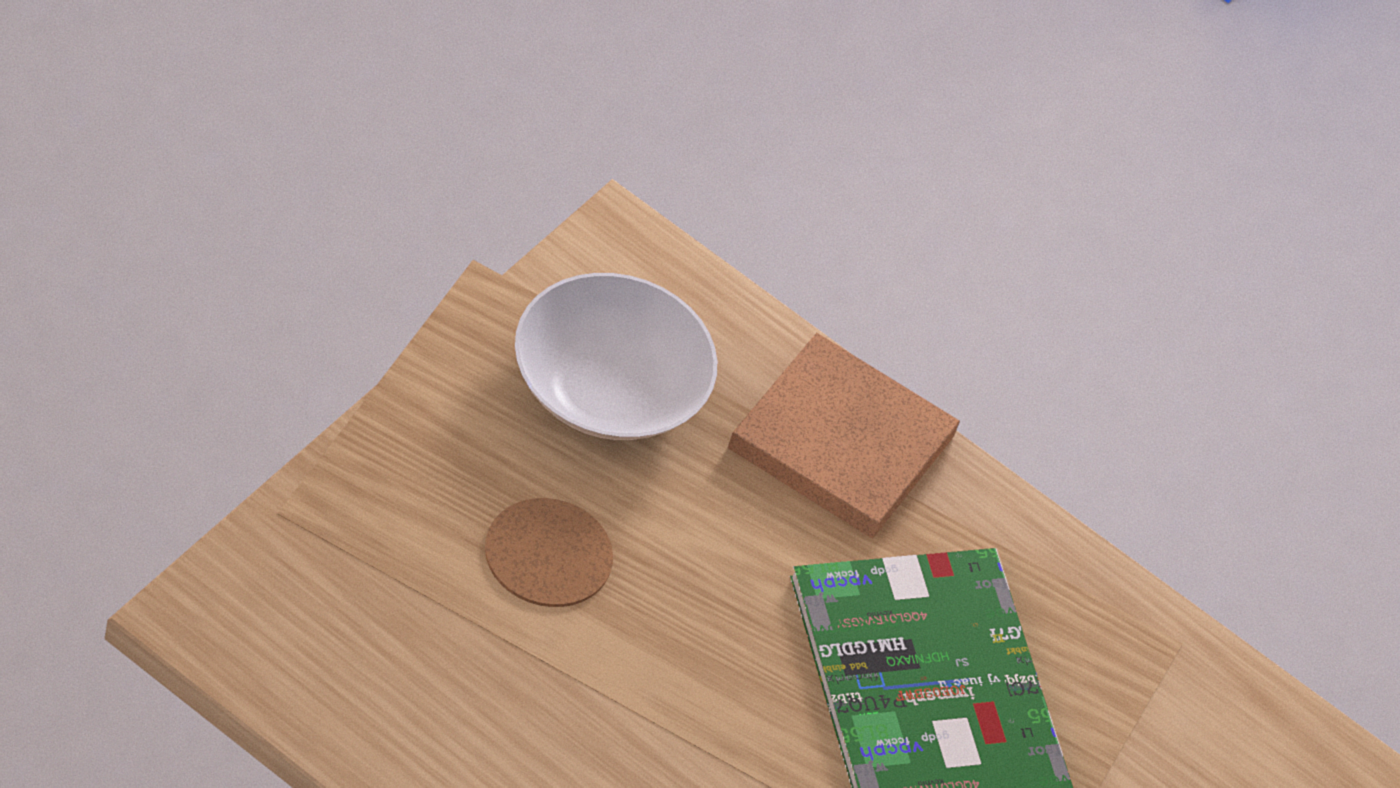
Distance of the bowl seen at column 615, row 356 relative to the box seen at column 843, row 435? Around 0.19m, point to point.
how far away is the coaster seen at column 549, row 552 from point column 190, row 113 They're about 1.48m apart.
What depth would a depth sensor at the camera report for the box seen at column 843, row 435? Roughly 3.60m from the viewpoint.
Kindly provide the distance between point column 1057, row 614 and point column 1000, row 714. My estimate is 0.12m.
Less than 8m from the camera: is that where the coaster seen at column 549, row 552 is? yes
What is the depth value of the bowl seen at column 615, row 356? Around 3.63m.
